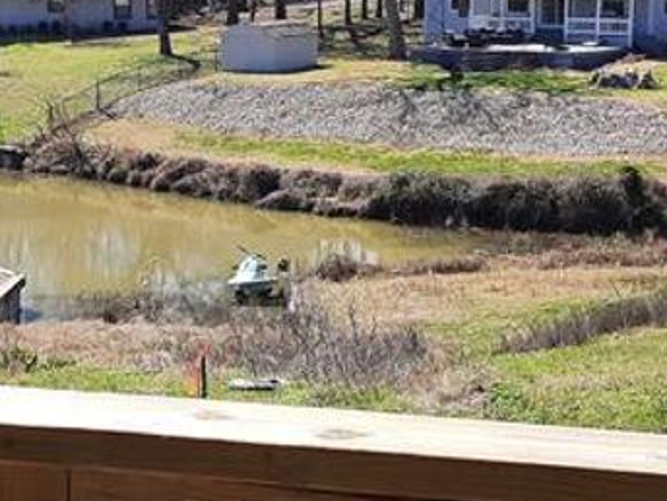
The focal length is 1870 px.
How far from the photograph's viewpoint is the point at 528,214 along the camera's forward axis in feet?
116

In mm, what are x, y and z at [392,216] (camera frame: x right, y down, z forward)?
(1149, -666, 36418)

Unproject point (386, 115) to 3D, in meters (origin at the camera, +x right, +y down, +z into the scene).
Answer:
(1.24, -3.16, 43.68)

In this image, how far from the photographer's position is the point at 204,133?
44915mm

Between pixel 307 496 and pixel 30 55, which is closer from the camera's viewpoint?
pixel 307 496

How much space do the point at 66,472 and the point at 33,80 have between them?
53251 mm

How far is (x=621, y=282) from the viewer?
2492 cm

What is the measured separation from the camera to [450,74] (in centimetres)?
4752

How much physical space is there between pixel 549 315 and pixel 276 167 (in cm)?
1940

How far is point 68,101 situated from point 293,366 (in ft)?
115

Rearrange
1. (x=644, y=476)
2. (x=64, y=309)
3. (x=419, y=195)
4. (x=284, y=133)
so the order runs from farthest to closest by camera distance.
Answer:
(x=284, y=133) > (x=419, y=195) > (x=64, y=309) > (x=644, y=476)

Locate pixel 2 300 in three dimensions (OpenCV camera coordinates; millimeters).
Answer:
(-4130, 615, 23249)

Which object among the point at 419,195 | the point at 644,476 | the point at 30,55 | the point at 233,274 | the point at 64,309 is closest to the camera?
the point at 644,476

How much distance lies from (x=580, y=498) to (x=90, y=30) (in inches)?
2700

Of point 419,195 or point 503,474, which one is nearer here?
point 503,474

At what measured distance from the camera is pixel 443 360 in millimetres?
16381

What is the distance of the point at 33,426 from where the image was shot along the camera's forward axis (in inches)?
70.9

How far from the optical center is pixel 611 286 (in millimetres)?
24250

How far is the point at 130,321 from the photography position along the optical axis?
22306mm

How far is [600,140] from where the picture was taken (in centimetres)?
3982

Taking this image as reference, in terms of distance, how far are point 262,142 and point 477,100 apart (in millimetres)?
5155

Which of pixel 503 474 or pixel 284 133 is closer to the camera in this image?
pixel 503 474

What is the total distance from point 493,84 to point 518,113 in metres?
3.07
